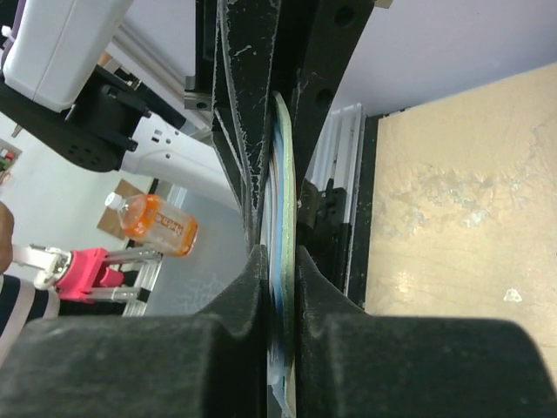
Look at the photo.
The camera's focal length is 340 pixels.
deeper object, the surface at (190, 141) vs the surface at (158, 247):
The surface at (158, 247)
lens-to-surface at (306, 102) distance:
148 mm
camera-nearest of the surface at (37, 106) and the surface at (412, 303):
The surface at (37, 106)
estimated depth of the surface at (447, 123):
545 mm
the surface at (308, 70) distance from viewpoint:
140 mm
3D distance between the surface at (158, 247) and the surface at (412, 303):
540 mm
